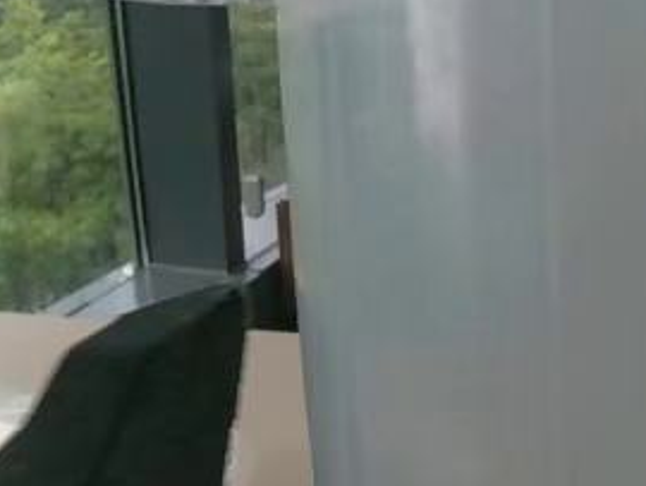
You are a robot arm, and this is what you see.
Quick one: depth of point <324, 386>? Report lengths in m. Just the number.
0.082
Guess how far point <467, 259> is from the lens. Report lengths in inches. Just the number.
2.7
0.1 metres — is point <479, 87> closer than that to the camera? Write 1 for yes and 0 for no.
1
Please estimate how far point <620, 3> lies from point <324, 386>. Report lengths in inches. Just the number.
1.6
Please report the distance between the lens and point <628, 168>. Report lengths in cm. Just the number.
6.6
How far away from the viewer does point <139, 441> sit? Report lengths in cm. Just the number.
7.2
